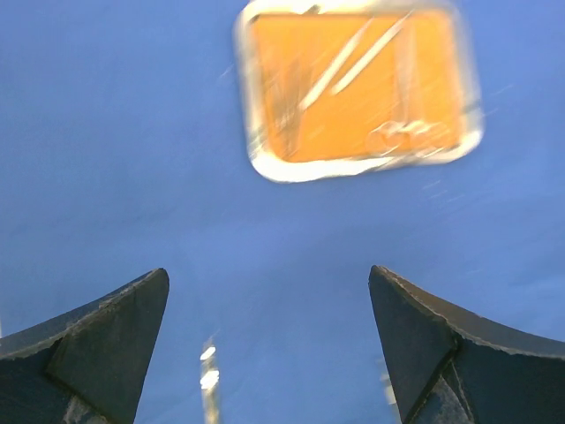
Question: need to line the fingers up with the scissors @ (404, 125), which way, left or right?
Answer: Right

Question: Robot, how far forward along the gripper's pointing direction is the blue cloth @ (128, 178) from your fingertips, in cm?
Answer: 16.2 centimeters

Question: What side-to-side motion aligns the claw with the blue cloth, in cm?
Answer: 14.2 centimeters left

